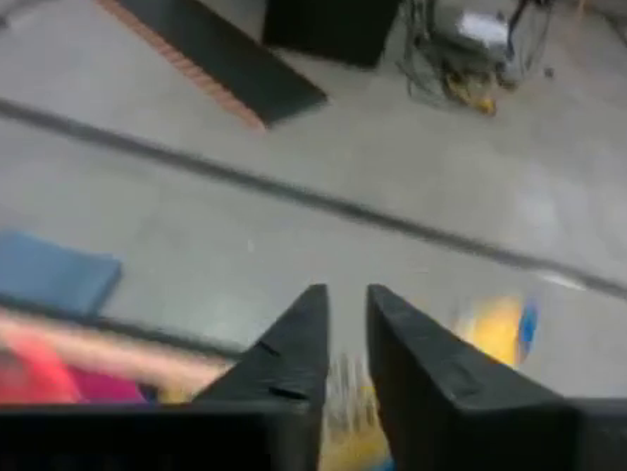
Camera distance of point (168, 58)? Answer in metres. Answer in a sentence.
From the viewpoint of this photo, point (168, 58) is 1.96 metres away.
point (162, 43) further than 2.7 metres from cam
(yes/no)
No
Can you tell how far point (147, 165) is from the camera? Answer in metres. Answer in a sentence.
The camera is separated from point (147, 165) by 1.48 metres.
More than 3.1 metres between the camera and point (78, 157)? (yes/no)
No
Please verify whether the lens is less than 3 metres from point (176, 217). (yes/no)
Yes
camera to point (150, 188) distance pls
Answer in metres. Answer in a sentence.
From where the picture was taken, point (150, 188) is about 1.42 metres away.
